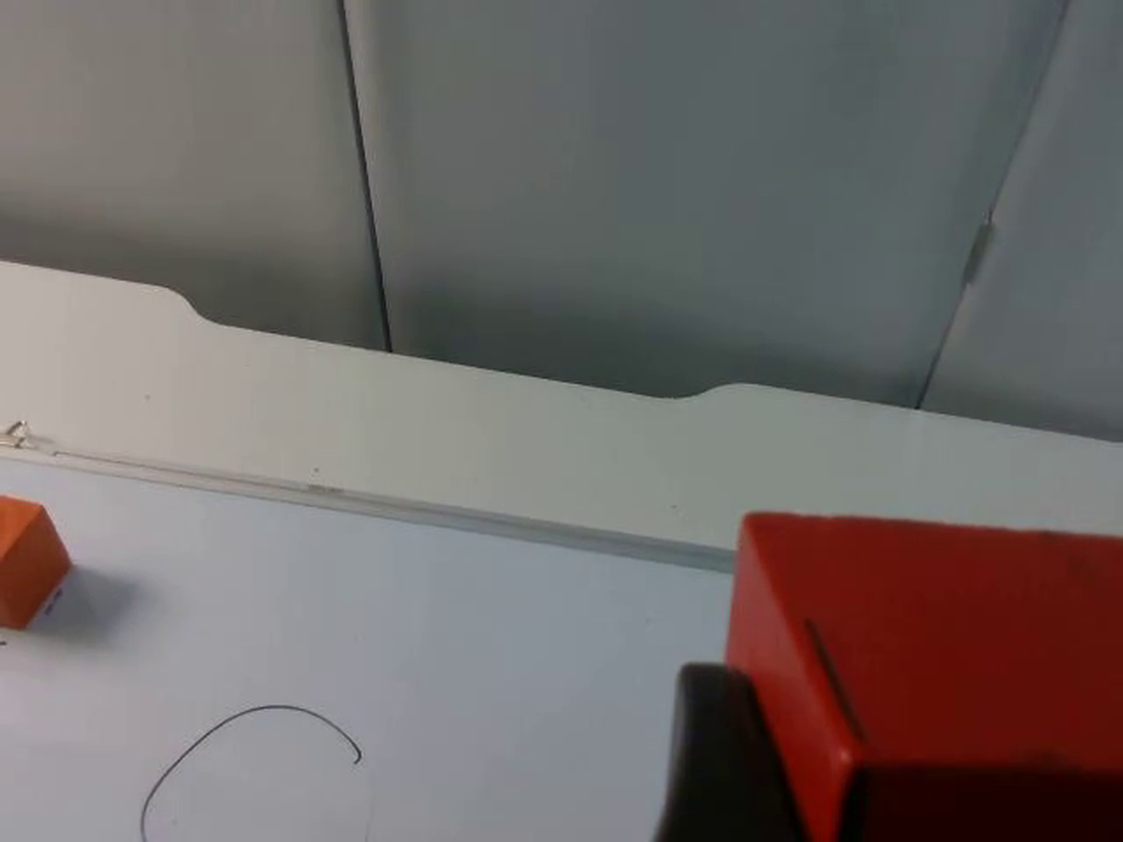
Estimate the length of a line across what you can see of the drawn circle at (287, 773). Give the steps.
Real size ≈ 9.7 cm
Edges: (165, 773), (365, 773)
Apparent size = 365 - 165 = 200 px
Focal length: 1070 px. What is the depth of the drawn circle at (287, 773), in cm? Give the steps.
Depth = focal length * real size / apparent size = 1070 * 9.7 / 200 = 51.9 cm
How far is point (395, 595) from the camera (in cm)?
60.4
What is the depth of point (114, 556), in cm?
61.8
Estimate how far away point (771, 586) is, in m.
0.108
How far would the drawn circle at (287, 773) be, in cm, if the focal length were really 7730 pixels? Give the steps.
Depth = focal length * real size / apparent size = 7730 * 9.7 / 200 = 374.9 cm
